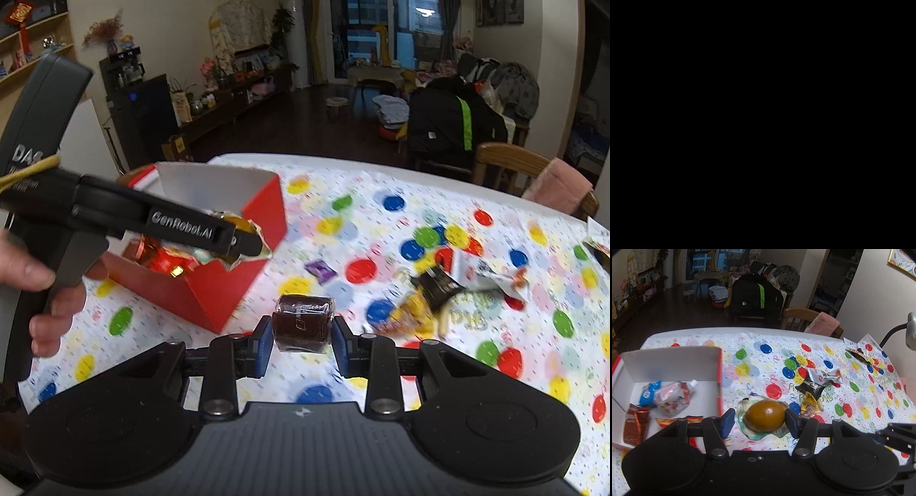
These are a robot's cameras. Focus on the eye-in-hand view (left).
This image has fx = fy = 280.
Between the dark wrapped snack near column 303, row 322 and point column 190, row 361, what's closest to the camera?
point column 190, row 361
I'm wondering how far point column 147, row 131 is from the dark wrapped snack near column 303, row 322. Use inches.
93.3 in
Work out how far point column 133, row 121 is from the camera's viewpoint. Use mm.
1766 mm
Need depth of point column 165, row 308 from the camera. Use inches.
14.0 in
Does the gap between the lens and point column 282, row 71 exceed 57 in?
yes
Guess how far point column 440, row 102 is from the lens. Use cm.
145.4 cm
